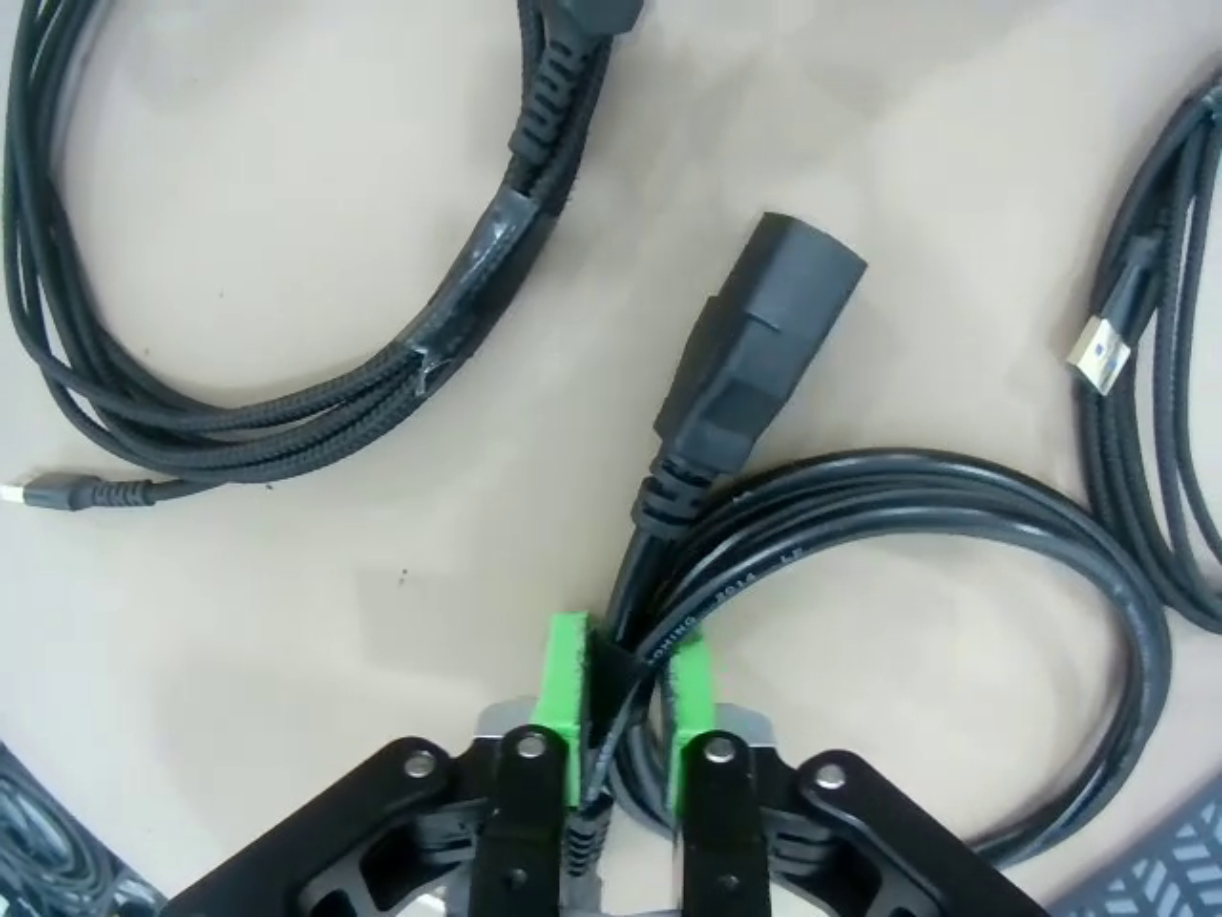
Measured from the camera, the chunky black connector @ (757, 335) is 10.5 centimetres away.
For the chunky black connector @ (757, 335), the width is 1.9 centimetres.
